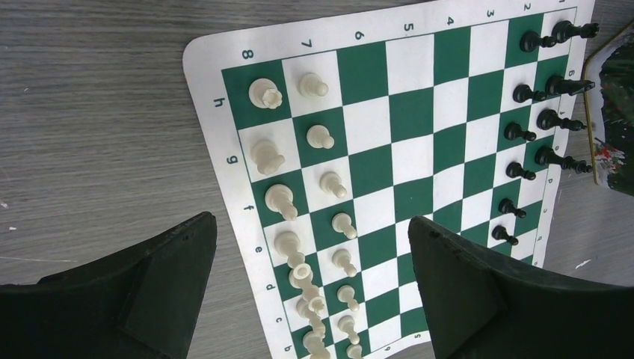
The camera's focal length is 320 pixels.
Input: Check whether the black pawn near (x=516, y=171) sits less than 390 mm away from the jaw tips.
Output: yes
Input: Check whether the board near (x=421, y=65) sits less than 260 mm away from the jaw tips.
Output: yes
